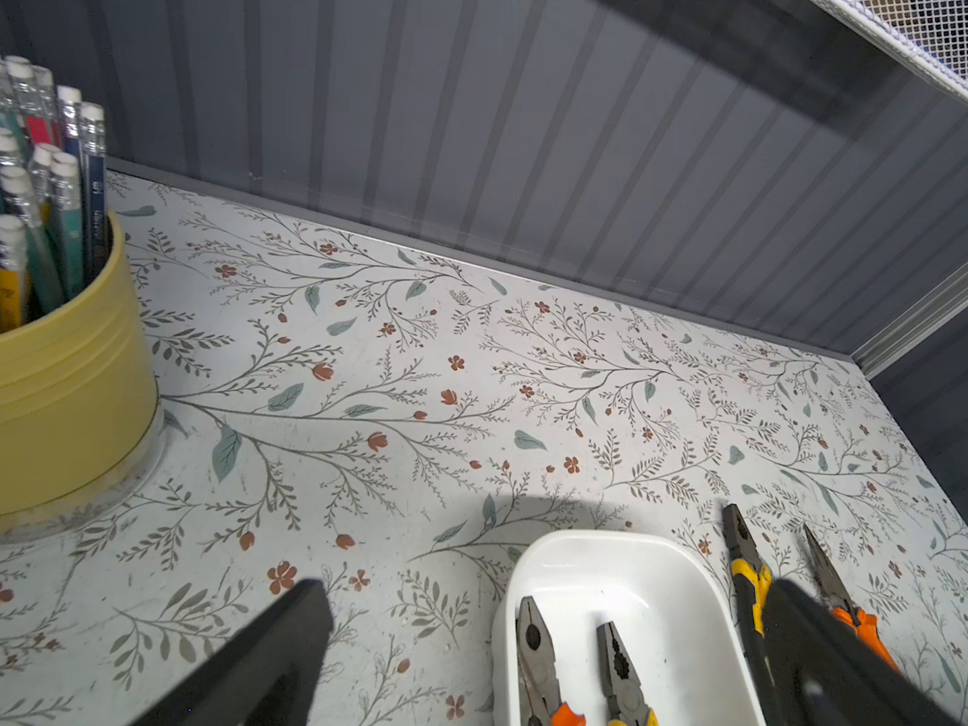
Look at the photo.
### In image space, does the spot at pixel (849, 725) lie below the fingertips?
yes

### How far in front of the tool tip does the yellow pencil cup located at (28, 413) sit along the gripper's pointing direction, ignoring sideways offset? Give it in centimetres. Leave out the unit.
9.1

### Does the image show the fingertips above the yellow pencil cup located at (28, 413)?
no

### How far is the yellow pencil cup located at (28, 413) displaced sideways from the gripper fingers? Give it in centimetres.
21.0 to the left

